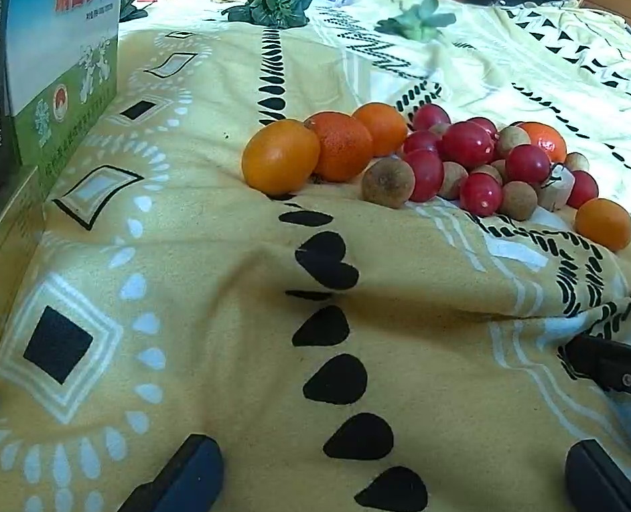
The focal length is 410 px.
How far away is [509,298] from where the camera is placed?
0.131m

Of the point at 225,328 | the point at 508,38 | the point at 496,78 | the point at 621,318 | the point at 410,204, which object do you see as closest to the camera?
the point at 225,328

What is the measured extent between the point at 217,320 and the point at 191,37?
0.348 metres

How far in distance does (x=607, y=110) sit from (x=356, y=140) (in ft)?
1.581

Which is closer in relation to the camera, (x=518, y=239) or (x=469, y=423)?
(x=469, y=423)

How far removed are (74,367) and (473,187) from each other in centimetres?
19.8

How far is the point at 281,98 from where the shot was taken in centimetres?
27.4

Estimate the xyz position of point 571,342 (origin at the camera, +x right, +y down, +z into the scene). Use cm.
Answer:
(10.0, 3.2, 13.7)

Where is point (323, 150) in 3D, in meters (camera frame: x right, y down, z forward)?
(0.003, -0.052, 0.199)

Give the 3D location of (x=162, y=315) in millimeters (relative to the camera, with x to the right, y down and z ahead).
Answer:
(-46, 16, 117)

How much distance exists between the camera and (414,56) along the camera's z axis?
1.514 feet

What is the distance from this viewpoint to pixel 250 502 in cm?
8.2

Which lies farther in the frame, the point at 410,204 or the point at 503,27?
the point at 503,27

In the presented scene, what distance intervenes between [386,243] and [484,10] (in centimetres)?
111.8

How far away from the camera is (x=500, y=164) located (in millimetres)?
227

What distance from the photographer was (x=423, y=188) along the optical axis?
206 mm

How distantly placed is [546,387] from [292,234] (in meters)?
0.099

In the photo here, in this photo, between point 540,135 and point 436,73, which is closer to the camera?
point 540,135

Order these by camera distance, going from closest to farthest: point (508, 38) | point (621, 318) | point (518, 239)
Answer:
point (621, 318) → point (518, 239) → point (508, 38)

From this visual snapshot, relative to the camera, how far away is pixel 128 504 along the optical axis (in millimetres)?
68

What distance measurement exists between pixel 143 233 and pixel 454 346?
0.385ft

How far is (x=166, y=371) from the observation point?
10.8 cm

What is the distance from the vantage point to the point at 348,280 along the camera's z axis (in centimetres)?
12.1
